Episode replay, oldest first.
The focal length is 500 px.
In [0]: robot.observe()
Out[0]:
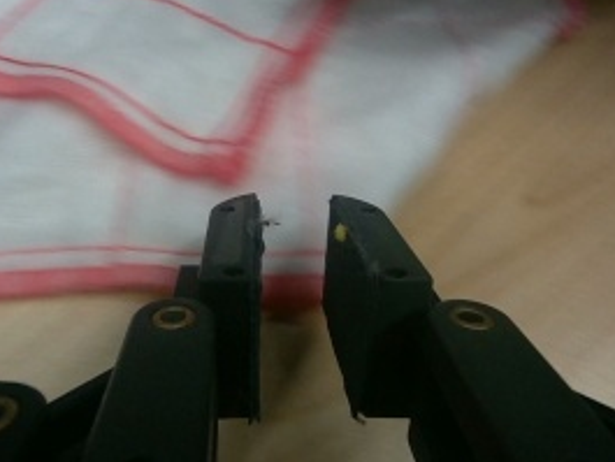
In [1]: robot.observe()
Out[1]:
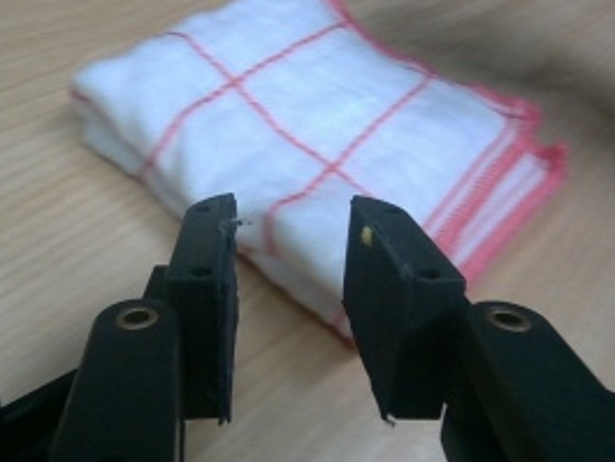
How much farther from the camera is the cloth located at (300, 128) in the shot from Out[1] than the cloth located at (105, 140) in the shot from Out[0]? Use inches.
1.5in
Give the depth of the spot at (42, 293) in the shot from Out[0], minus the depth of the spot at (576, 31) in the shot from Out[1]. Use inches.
-8.7in
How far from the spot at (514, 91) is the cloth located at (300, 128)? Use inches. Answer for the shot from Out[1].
5.8in
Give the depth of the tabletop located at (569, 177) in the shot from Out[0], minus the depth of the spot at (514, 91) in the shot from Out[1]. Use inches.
-4.9in
